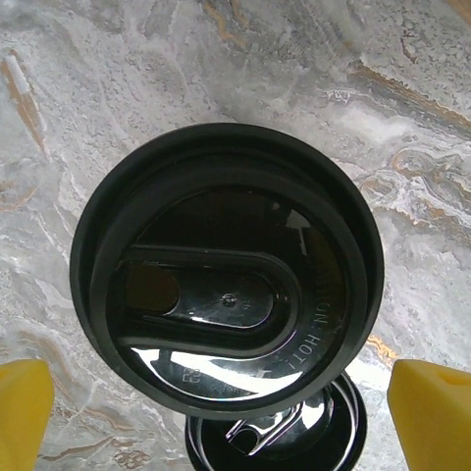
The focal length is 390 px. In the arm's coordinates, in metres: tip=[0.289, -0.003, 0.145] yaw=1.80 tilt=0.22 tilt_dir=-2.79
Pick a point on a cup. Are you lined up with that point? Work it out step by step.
Cup: pixel (287, 443)
Going straight down, the gripper lands at: (220, 359)
Gap right in the image ≈ 0.035 m
Gap up in the image ≈ -0.100 m
Image right, in the arm's axes = (cos(yaw), sin(yaw)) = (cos(1.80), sin(1.80)) = (-0.227, 0.974)
Image up, in the arm's axes = (-sin(yaw), cos(yaw)) = (-0.974, -0.227)
Move = gap right × image right + gap up × image up = 0.035 × (-0.227, 0.974) + (-0.100) × (-0.974, -0.227) = (0.089, 0.057) m
New position = tip + move = (0.289, -0.003) + (0.089, 0.057) = (0.378, 0.054) m
Distance to move = √(0.089² + 0.057²) = 0.106 m
Lined up (within 0.02 m)? 0.106 ≥ 0.02, so no
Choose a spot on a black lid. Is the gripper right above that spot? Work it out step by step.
Black lid: pixel (224, 285)
Going straight down, the gripper lands at: (220, 359)
Gap right in the image ≈ 0.002 m
Gap up in the image ≈ 0.021 m
Image right, in the arm's axes = (cos(yaw), sin(yaw)) = (cos(1.80), sin(1.80)) = (-0.227, 0.974)
Image up, in the arm's axes = (-sin(yaw), cos(yaw)) = (-0.974, -0.227)
Move = gap right × image right + gap up × image up = 0.002 × (-0.227, 0.974) + 0.021 × (-0.974, -0.227) = (-0.021, -0.003) m
New position = tip + move = (0.289, -0.003) + (-0.021, -0.003) = (0.268, -0.006) m
Distance to move = √((-0.021)² + (-0.003)²) = 0.021 m
Lined up (within 0.02 m)? 0.021 ≥ 0.02, so no
